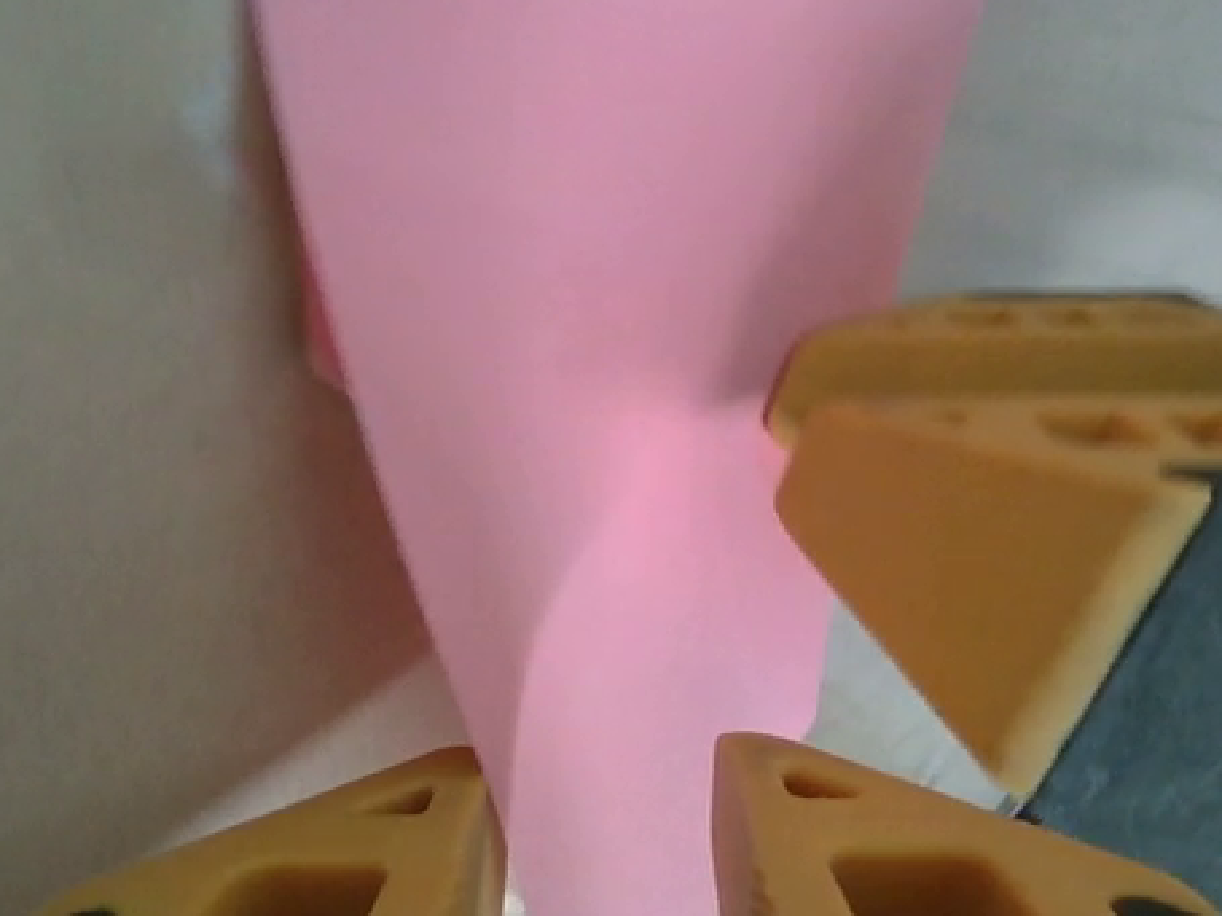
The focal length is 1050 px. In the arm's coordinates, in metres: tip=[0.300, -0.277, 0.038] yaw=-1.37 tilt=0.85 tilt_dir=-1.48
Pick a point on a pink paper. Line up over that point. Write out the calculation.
Pink paper: at (616, 28)
Going straight down, the gripper lands at: (454, 674)
Gap right in the image ≈ 0.026 m
Gap up in the image ≈ 0.058 m
Image right, in the arm's axes = (cos(yaw), sin(yaw)) = (cos(-1.37), sin(-1.37)) = (0.199, -0.980)
Image up, in the arm's axes = (-sin(yaw), cos(yaw)) = (0.980, 0.199)
Move = gap right × image right + gap up × image up = 0.026 × (0.199, -0.980) + 0.058 × (0.980, 0.199) = (0.062, -0.014) m
New position = tip + move = (0.300, -0.277) + (0.062, -0.014) = (0.362, -0.291) m
Length of the move = √(0.062² + (-0.014)²) = 0.064 m
Lined up before the move (within 0.02 m)? 0.064 ≥ 0.02, so no
